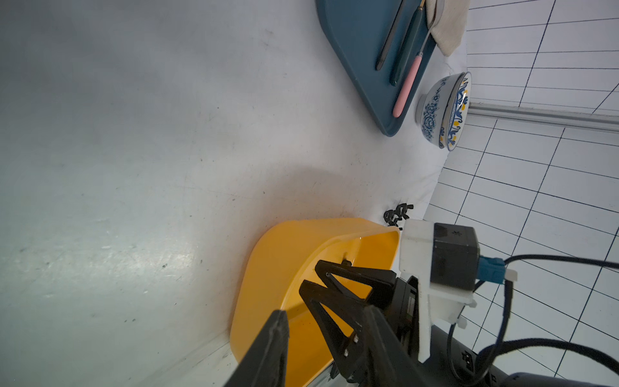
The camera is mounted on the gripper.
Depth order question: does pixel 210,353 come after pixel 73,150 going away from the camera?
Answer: yes
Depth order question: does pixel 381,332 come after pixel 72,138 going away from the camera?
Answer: no
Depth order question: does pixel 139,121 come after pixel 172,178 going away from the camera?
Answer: no
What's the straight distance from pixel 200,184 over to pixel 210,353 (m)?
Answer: around 0.165 m
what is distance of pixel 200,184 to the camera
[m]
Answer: around 0.150 m
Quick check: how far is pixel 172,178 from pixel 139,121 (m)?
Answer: around 0.034 m
